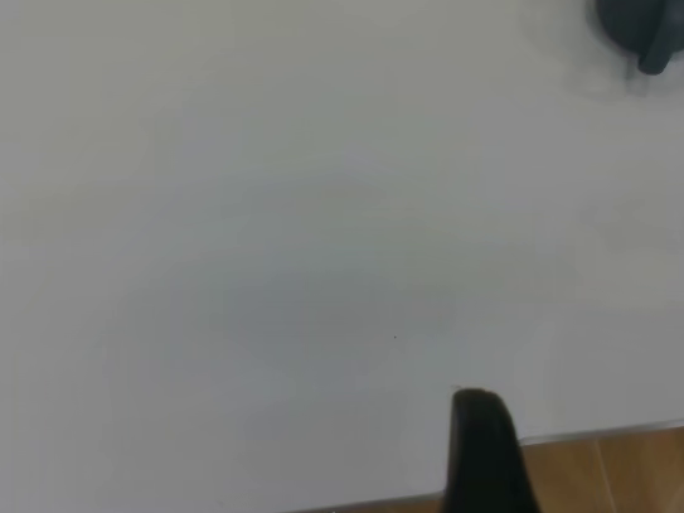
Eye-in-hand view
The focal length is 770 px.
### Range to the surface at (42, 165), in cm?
It's roughly 52.3 cm from the lens.

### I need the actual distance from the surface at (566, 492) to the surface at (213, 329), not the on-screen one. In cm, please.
Estimated: 93.0 cm.

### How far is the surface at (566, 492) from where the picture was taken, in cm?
It's about 122.5 cm away.

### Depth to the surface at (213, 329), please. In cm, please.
I'd say 47.3 cm.

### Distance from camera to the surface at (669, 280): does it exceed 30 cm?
yes

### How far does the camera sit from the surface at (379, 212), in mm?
The depth is 503 mm.

